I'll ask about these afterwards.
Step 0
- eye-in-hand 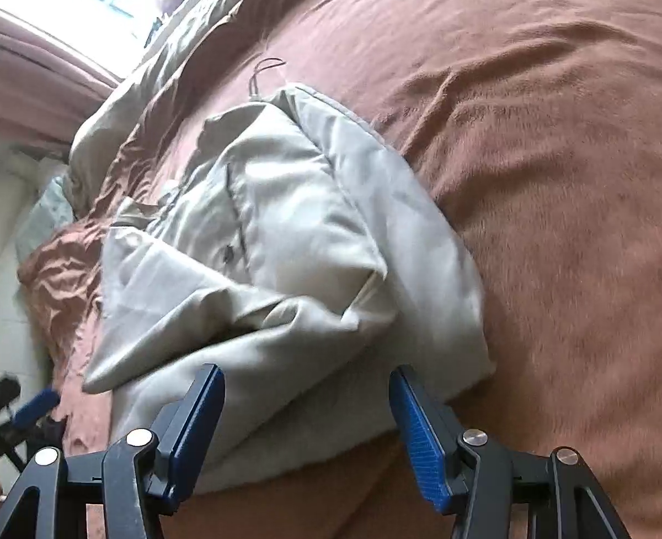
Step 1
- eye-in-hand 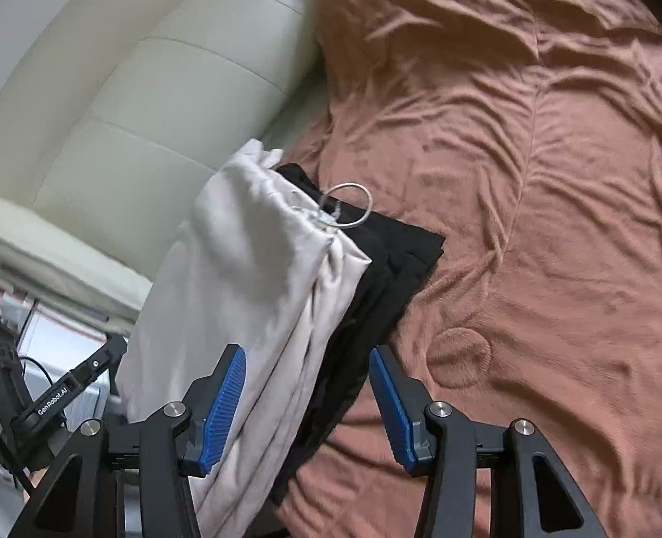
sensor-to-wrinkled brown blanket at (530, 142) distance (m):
0.33
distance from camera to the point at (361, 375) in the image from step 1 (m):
0.32
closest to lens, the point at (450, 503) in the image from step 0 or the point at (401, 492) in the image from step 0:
point at (450, 503) in the image from step 0
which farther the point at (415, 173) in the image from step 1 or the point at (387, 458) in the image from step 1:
point at (415, 173) in the image from step 1
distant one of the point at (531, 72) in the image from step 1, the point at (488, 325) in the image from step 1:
point at (531, 72) in the image from step 1
